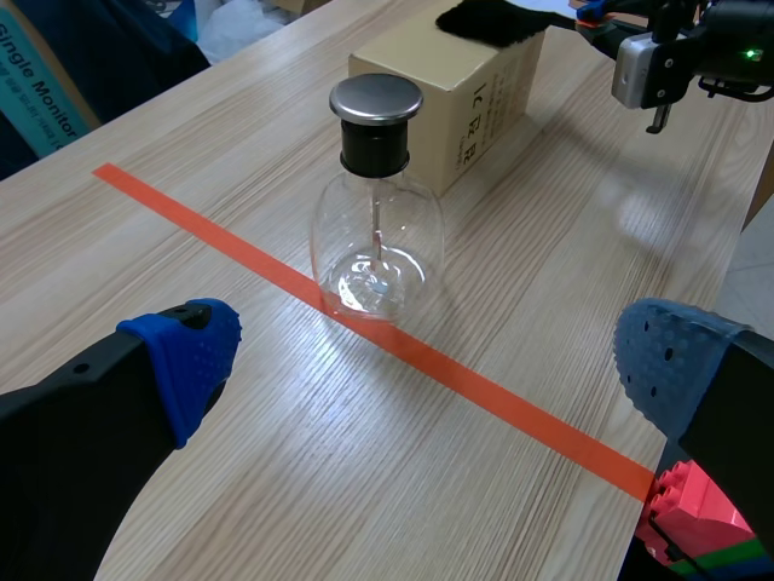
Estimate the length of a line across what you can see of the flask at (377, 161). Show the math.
Physical size ≈ 16.0 cm
Edge pixels: (377, 74), (377, 318)
Size in pixels = 318 − 74 = 244 px
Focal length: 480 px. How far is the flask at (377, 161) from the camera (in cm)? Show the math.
Depth = focal length × physical size / size in pixels = 480 × 16.0 / 244 = 31.5 cm
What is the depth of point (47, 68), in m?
0.508
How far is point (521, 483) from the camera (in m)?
0.277
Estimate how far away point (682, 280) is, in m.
0.366
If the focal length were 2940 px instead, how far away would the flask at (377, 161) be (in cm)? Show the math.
Depth = focal length × physical size / size in pixels = 2940 × 16.0 / 244 = 192.8 cm
